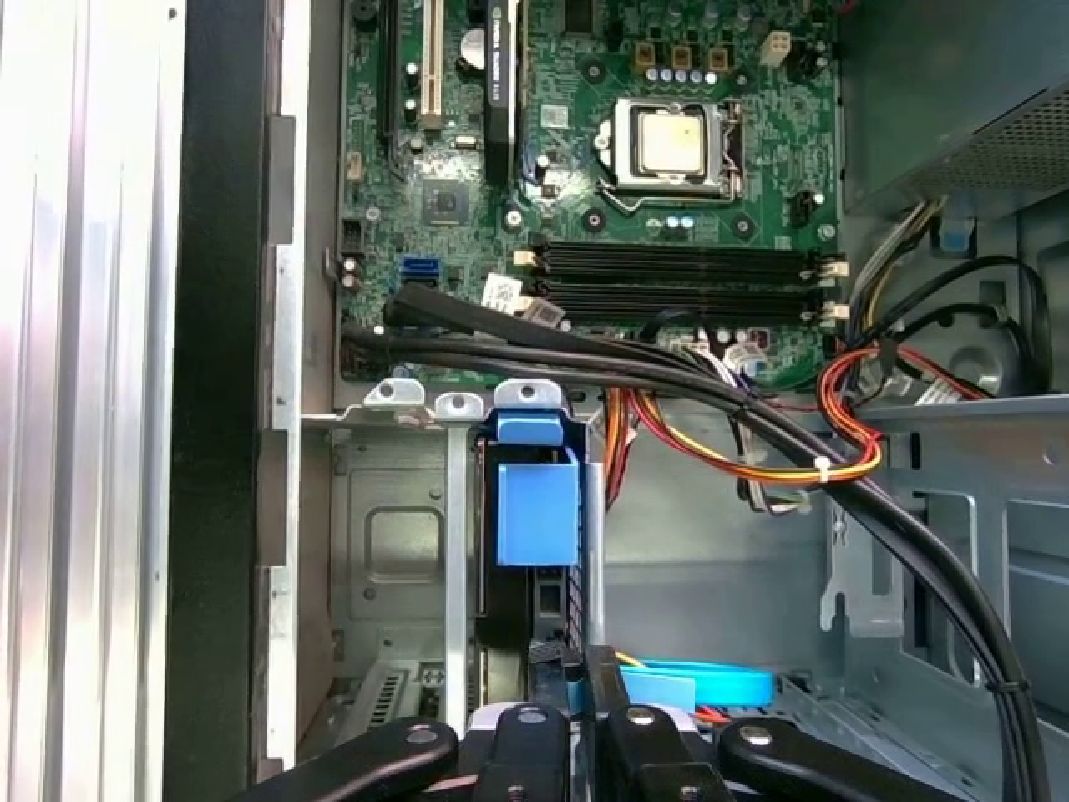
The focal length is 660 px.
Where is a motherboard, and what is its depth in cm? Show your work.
Location: (588, 166)
Edge pixels: (341, 192), (835, 192)
Span in the image = 835 - 341 = 494 px
Physical span ≈ 24.4 cm
Distance from the camera = focal length · physical span / span in the image = 660 · 24.4 / 494 = 32.6 cm
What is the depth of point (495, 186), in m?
0.310
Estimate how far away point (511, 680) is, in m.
0.171
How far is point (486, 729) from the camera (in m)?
0.114
